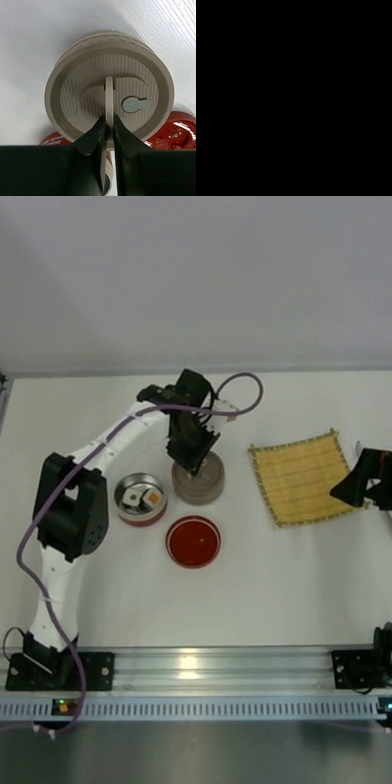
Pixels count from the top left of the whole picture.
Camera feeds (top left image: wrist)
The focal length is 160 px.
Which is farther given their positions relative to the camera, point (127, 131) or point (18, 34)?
point (18, 34)

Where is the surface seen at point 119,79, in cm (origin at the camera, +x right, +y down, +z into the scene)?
(1.8, -1.5, 12.9)

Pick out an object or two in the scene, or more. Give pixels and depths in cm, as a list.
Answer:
- beige ribbed lid (147, 83): 13.6 cm

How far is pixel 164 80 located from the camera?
0.440 feet

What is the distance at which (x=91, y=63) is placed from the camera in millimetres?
124

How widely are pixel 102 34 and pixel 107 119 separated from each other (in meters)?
0.067

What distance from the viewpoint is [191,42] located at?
0.175 meters

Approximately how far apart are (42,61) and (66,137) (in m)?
0.092

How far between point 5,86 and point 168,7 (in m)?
0.205

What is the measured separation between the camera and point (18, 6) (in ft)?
0.525

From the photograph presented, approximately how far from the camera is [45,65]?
18.9 cm

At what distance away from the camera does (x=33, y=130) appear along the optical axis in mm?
236

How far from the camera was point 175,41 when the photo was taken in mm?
175

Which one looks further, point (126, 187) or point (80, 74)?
point (80, 74)

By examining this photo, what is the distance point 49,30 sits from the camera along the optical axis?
17.0 cm

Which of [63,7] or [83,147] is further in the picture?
[63,7]

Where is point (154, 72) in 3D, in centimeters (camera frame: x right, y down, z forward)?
(4.8, -2.1, 13.1)

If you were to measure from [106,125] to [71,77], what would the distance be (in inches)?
1.86
